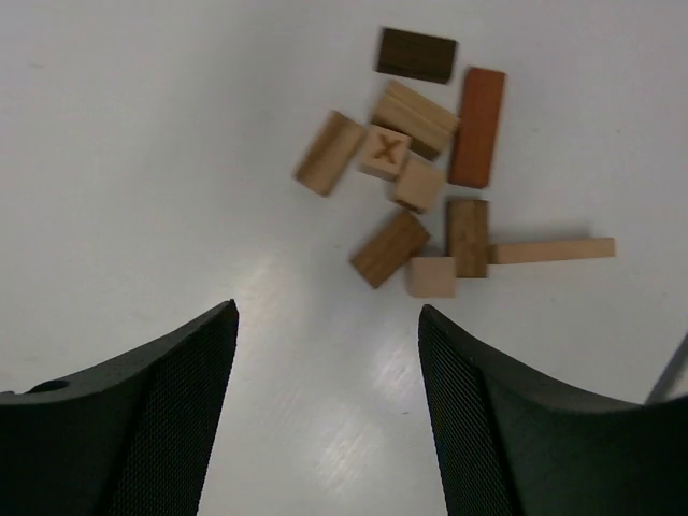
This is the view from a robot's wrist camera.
If I tell you to grab whichever is farther right in the image, which do you take, the long thin bar located at (553, 251) or the dark brown block located at (416, 54)? the long thin bar
Would at least one of these be false in the camera view: 'the long thin bar located at (553, 251) is left of the gripper', 'the gripper is right of the long thin bar located at (553, 251)'? yes
If you counted objects on each side of the photo's vertical midline, which side's count, left or right, would leave out the reddish bar located at (477, 112)? left
